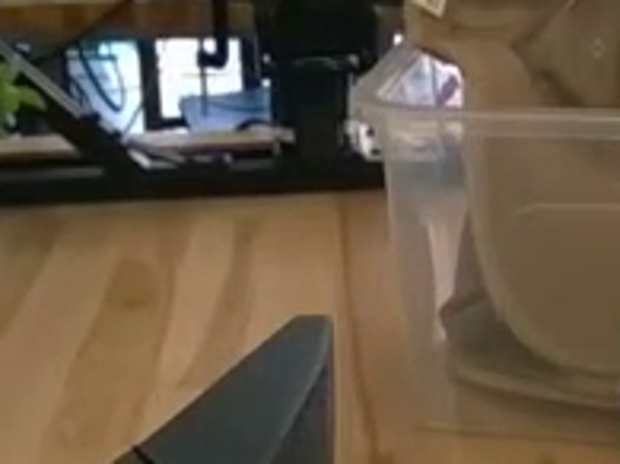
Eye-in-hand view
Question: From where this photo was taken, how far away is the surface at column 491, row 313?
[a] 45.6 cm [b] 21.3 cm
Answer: [a]

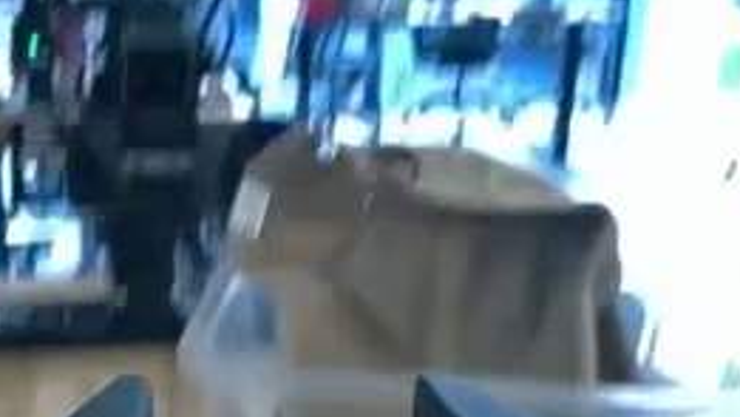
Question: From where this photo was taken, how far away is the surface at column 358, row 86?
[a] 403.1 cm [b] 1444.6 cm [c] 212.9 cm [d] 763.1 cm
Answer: [a]

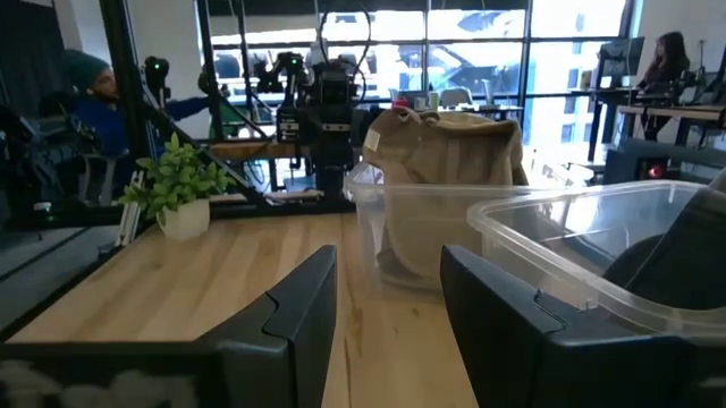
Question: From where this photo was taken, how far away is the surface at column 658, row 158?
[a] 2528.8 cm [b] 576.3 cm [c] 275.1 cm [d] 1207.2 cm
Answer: [c]

